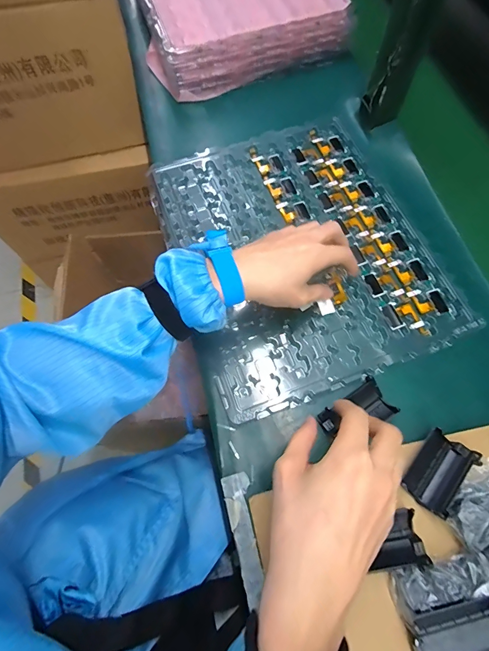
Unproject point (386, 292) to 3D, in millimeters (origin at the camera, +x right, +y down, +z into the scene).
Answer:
(169, -40, 423)

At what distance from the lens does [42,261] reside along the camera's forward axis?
36.81 inches

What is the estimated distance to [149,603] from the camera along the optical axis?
0.381 meters

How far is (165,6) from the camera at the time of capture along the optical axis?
0.551 metres

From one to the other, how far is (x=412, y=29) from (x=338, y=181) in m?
0.175

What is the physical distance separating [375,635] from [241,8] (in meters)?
0.822

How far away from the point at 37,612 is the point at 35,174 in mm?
749

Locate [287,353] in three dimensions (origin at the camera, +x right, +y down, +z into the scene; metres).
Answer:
(0.049, 0.032, 0.404)

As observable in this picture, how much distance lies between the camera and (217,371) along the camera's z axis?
1.310 ft

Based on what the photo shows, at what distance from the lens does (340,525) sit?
22.5 cm

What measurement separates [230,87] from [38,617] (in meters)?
0.722

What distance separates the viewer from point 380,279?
429mm

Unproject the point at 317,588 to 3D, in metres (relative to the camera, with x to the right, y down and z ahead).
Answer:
(0.044, 0.157, 0.216)

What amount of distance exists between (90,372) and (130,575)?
24.4cm

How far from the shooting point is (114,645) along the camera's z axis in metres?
0.352

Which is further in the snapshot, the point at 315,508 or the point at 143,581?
the point at 143,581

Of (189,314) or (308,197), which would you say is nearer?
(189,314)

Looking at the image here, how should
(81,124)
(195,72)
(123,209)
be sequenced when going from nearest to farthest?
(195,72)
(81,124)
(123,209)

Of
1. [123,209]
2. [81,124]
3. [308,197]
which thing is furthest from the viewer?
[123,209]

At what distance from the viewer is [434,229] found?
17.50 inches

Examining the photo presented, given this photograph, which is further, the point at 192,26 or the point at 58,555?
the point at 192,26

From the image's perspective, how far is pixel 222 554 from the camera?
475mm

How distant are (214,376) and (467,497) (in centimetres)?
26.5
